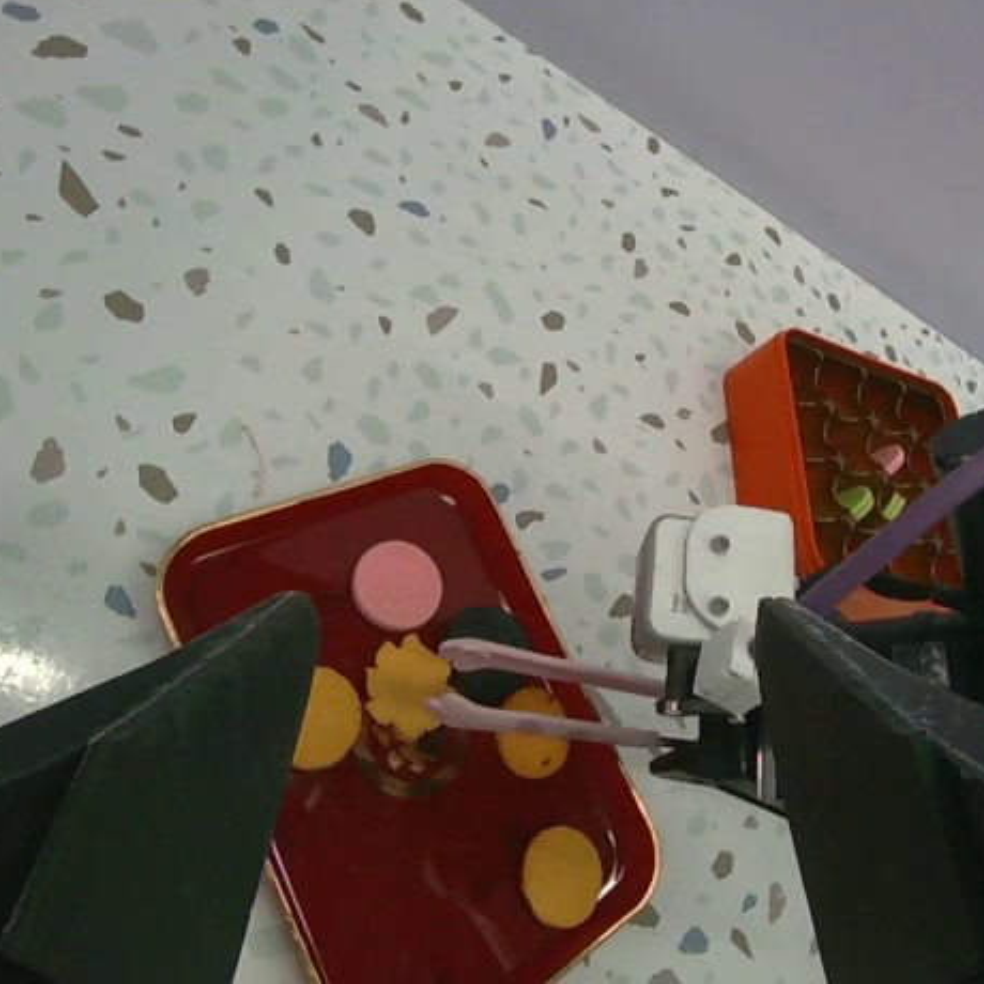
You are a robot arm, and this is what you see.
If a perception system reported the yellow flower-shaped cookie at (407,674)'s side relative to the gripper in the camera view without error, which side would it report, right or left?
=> left
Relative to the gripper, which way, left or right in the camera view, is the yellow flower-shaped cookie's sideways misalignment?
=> left
